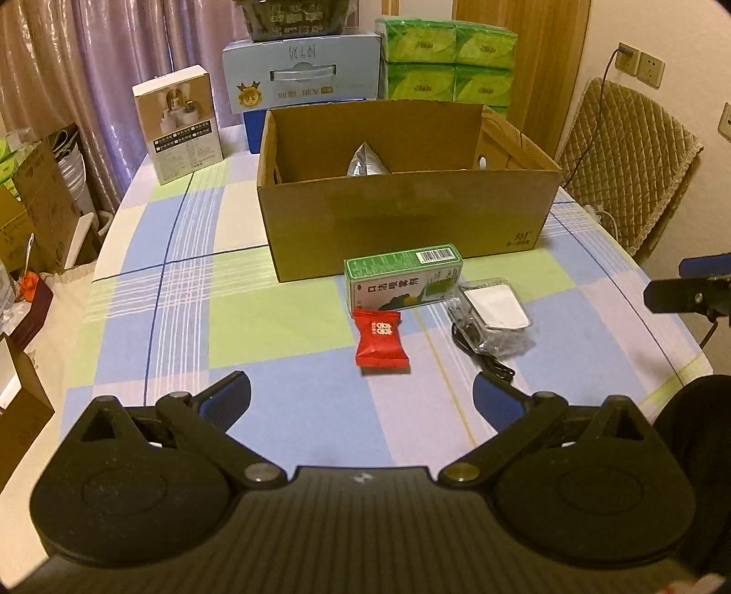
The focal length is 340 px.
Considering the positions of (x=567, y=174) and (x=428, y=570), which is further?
(x=567, y=174)

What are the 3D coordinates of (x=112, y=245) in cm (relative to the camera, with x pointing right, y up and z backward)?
(-38.9, 7.1, -42.1)

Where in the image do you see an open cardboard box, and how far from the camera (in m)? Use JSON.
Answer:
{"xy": [406, 219], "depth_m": 0.342}

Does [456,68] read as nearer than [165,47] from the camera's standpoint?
Yes

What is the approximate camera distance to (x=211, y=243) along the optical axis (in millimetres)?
426

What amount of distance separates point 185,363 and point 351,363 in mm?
169

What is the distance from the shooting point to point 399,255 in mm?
329

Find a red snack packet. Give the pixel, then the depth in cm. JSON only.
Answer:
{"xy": [380, 337], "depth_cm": 30.3}

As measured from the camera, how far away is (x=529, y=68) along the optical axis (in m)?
0.747

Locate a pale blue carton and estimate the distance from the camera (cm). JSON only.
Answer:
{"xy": [301, 73], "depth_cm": 49.3}

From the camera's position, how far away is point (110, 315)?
339 millimetres

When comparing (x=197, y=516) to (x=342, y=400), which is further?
(x=342, y=400)

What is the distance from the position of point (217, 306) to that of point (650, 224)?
986mm

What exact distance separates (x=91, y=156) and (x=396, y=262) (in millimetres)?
1649

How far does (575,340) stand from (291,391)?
0.305 m

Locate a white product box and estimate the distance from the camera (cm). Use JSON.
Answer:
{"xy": [178, 123], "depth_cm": 47.1}

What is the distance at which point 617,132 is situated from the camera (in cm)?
68.5

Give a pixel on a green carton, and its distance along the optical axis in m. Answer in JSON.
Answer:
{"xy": [402, 276], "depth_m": 0.319}

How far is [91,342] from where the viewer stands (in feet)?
1.019

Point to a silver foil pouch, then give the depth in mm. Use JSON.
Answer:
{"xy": [365, 161], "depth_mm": 439}

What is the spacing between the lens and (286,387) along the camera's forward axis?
0.293 meters

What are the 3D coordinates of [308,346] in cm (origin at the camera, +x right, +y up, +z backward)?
(-5.3, -5.3, -32.4)

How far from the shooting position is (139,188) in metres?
0.527
